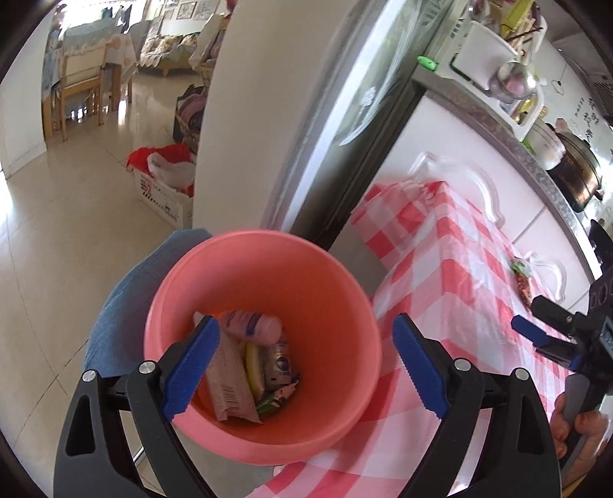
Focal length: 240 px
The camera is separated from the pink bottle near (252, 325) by 0.30 m.
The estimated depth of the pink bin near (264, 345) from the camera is 0.31 m.
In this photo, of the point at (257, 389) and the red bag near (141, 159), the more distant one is the red bag near (141, 159).
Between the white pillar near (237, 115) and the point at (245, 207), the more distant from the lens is the point at (245, 207).
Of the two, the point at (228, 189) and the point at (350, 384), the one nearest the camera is the point at (350, 384).
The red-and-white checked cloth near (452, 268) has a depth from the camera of 0.22 m.
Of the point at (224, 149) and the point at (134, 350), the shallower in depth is the point at (134, 350).
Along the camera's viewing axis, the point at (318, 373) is 0.29 m out.
